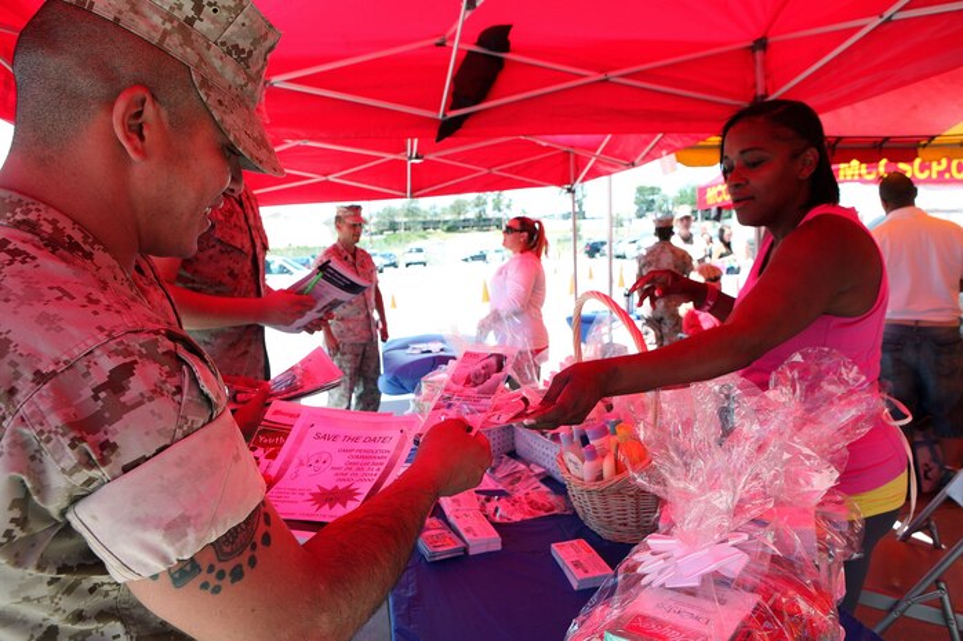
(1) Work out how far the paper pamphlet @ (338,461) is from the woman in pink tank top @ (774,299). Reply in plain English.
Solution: A straight line from the paper pamphlet @ (338,461) to the woman in pink tank top @ (774,299) would be 98 centimetres long.
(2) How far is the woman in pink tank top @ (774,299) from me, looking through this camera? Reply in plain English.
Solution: The z-distance from the camera to the woman in pink tank top @ (774,299) is 162 centimetres.
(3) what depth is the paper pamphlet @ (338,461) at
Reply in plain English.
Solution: The depth of the paper pamphlet @ (338,461) is 145 centimetres.
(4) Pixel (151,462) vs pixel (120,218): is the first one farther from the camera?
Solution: No.
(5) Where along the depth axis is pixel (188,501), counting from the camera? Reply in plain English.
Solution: Pixel (188,501) is at a depth of 86 centimetres.
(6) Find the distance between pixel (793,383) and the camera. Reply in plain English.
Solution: The distance from the camera to pixel (793,383) is 156 centimetres.
